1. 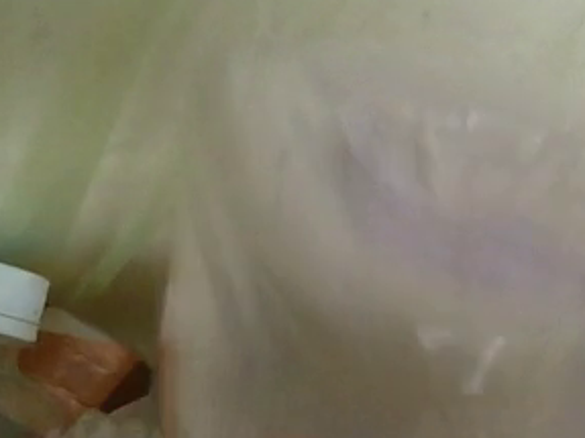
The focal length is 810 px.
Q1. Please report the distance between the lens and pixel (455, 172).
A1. approx. 13.4 cm

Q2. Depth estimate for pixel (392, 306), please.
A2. approx. 14.0 cm

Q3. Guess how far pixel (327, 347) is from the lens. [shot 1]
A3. approx. 14.5 cm

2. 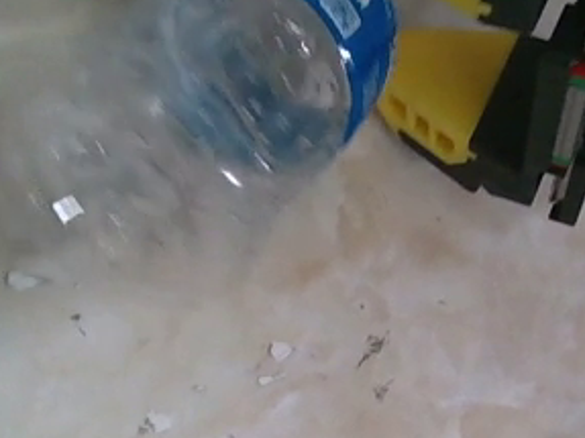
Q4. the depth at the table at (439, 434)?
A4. approx. 29.2 cm

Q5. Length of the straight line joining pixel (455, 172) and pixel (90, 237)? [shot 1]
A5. approx. 15.8 cm

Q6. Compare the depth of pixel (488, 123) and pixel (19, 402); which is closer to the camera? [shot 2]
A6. pixel (19, 402)

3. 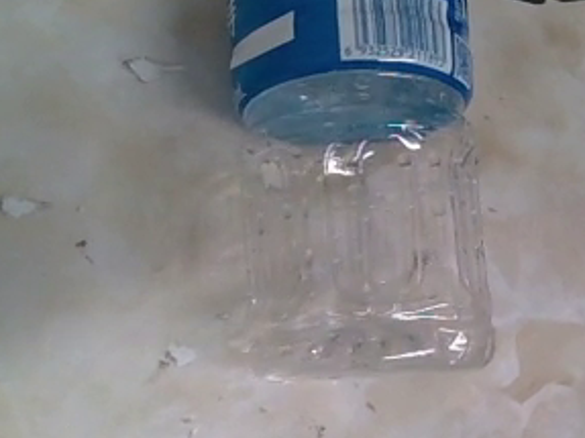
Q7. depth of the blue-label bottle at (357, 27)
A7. approx. 19.3 cm

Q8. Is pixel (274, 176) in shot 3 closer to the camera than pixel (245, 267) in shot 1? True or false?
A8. false

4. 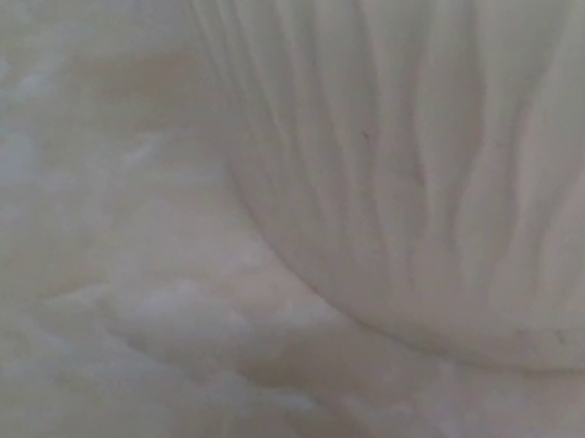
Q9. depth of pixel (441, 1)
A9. approx. 12.6 cm

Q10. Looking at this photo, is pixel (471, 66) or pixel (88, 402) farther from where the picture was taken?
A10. pixel (88, 402)

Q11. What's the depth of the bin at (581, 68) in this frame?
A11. approx. 12.7 cm

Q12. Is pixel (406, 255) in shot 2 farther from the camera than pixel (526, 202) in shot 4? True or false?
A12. true

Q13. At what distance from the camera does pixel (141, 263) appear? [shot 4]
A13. approx. 28.3 cm

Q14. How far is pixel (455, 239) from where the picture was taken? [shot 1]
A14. approx. 13.5 cm

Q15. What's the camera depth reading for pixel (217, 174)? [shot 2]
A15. approx. 27.1 cm

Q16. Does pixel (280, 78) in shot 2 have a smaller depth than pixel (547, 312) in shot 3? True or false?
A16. true

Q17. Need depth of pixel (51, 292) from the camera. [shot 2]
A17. approx. 23.1 cm

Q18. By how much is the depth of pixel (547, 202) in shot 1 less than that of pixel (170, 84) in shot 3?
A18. 10.3 cm

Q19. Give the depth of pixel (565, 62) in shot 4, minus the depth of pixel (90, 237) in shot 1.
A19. -13.6 cm

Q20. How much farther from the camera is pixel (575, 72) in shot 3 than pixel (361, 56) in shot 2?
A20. 8.9 cm

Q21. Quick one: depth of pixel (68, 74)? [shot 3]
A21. approx. 22.1 cm

